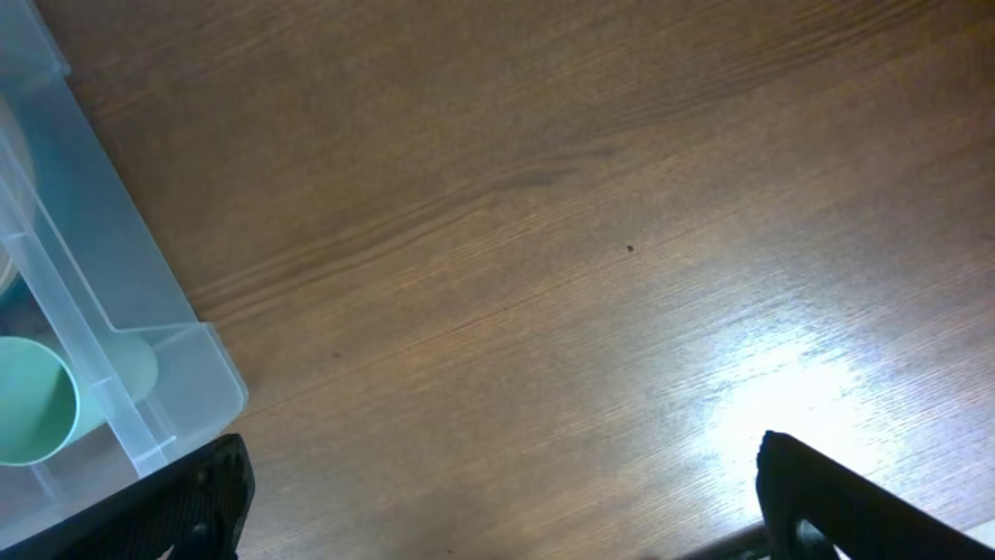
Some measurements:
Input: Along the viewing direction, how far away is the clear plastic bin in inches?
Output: Approximately 10.9 inches.
